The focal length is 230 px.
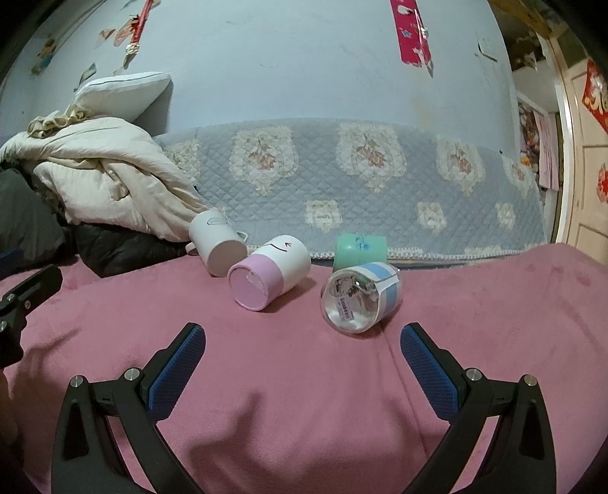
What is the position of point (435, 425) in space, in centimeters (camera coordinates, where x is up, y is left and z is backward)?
(-14.2, -11.1, -13.4)

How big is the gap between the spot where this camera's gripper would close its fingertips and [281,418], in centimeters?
8.8

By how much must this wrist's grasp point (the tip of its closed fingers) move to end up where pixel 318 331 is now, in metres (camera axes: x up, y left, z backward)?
(-0.051, -0.016, -0.130)

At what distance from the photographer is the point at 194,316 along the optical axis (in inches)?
9.73

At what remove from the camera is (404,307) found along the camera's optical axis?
31.2 centimetres

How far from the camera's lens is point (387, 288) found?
0.26 metres

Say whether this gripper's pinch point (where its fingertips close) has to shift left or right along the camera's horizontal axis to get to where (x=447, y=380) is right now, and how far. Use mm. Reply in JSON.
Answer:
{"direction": "right", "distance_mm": 50}

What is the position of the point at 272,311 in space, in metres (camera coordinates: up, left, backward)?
(-0.070, 0.040, -0.287)

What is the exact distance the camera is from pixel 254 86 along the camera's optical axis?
602 mm

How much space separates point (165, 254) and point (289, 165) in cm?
37.8

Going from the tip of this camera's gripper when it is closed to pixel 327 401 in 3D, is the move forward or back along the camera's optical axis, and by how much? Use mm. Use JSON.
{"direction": "forward", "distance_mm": 35}

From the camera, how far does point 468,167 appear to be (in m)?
0.54

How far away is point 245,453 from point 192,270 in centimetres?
33.1

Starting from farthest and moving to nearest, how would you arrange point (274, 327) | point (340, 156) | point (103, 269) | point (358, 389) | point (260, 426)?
point (340, 156) > point (103, 269) > point (274, 327) > point (358, 389) > point (260, 426)

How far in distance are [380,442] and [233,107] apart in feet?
2.79

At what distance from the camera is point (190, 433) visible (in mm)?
115

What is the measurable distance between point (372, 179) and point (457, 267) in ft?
1.00

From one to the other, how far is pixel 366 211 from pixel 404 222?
102 mm

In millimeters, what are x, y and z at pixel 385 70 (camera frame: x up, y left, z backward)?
(606, -266, -550)

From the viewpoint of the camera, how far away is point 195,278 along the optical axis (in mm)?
350

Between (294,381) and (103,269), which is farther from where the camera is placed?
(103,269)

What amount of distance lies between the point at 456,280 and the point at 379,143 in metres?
0.40

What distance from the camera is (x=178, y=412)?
0.423 feet

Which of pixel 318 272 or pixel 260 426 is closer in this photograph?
pixel 260 426

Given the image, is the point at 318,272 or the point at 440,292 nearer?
the point at 440,292

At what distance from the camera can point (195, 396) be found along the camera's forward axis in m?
0.15

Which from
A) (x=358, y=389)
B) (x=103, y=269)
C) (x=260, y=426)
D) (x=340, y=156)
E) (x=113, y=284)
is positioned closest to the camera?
(x=260, y=426)
